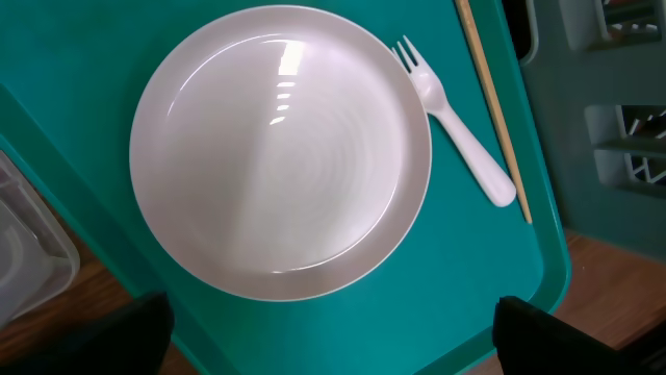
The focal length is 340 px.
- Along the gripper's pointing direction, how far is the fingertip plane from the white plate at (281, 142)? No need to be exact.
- 14 cm
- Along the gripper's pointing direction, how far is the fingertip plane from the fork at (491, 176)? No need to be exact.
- 17 cm
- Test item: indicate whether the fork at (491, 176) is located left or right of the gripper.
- right
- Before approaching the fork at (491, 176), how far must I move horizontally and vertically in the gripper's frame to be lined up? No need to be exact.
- right 12 cm, then down 3 cm
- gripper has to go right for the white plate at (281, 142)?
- no
